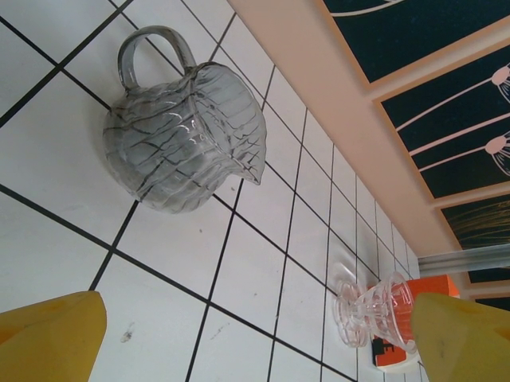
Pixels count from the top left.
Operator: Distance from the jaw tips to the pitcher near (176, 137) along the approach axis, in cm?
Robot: 13.4 centimetres.
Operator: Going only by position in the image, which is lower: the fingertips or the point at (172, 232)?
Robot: The fingertips.
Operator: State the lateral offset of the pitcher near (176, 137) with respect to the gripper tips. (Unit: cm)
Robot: Left: 5.3 centimetres.
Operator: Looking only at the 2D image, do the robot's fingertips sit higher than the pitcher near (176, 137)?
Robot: No.
